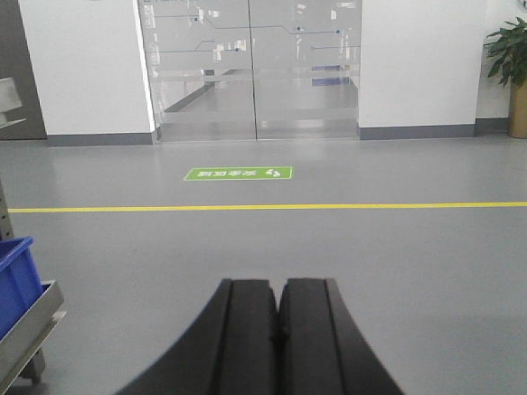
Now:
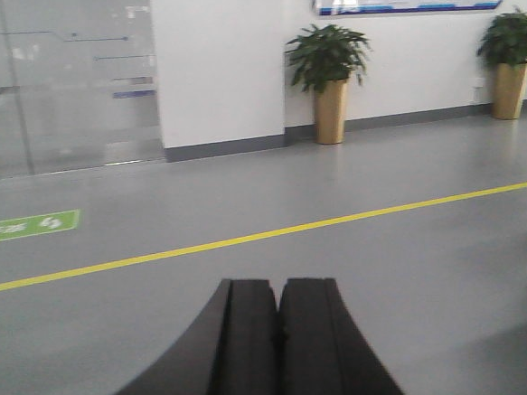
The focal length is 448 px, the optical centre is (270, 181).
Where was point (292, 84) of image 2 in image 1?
[489, 76]
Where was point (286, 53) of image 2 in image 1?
[485, 46]
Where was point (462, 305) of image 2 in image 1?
out of view
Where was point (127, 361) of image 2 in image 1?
hidden
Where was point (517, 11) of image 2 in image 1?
out of view
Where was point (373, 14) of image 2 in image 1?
out of view
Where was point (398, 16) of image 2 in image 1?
out of view
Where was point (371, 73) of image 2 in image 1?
out of view
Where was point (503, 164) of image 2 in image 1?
out of view
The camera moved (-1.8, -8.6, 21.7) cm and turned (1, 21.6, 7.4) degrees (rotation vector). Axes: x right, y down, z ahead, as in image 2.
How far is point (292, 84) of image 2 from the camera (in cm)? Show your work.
Match in image 1: (489, 76)
Lens distortion: small
Without the rotation = (489, 76) rotated by (-1, -21.6, -7.4) degrees = (292, 79)
Parallax in y = 79 - 84 = -5 px, too small to triangulate
Depth: about 385.2 cm
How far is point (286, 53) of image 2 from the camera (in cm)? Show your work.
Match in image 1: (485, 46)
Lens distortion: small
Without the rotation = (485, 46) rotated by (-1, -21.6, -7.4) degrees = (285, 53)
Parallax in x = 285 - 286 = -1 px, too small to triangulate
Depth: about 379.8 cm
